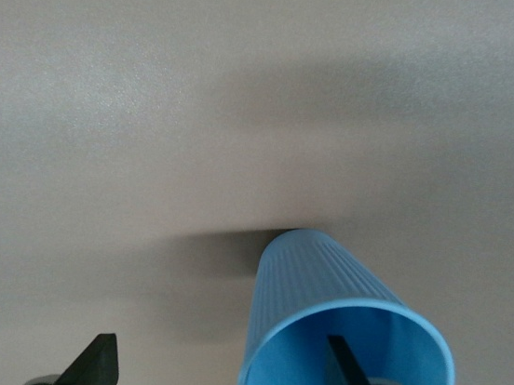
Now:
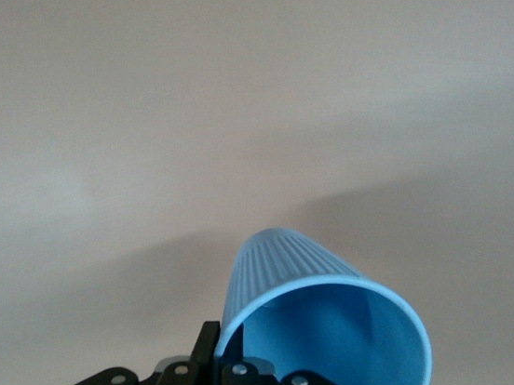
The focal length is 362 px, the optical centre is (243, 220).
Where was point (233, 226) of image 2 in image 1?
[473, 116]
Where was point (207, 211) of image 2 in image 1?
[441, 82]
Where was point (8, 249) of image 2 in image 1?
[100, 87]
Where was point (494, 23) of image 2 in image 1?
out of view
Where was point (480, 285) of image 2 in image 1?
out of view
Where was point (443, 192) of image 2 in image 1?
out of view
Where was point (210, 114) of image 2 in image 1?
out of view
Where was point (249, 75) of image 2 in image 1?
out of view
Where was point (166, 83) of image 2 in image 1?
out of view
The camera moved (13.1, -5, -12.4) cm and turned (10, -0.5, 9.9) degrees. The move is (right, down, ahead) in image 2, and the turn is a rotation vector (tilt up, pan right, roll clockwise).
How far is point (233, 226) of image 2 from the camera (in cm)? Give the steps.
Match in image 1: (473, 116)
Lens distortion: small
Without the rotation = (473, 116) rotated by (-10, 0.5, -9.9) degrees = (452, 145)
Disparity in x = 452 − 233 = 219 px
Pixels from centre = 452 − 243 = 209 px
Depth = (focal length × move right − pixels from centre × move ahead) / disparity = (362 × 13.1 − 209 × (-12.4)) / 219 = (4742.2 − (-2591.6)) / 219 = 7333.8 / 219 = 33.5 cm
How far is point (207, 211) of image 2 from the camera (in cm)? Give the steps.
Match in image 1: (441, 82)
Lens distortion: small
Without the rotation = (441, 82) rotated by (-10, 0.5, -9.9) degrees = (414, 120)
Disparity in x = 414 − 207 = 207 px
Pixels from centre = 414 − 243 = 171 px
Depth = (focal length × move right − pixels from centre × move ahead) / disparity = (362 × 13.1 − 171 × (-12.4)) / 207 = (4742.2 − (-2120.4)) / 207 = 6862.6 / 207 = 33.2 cm
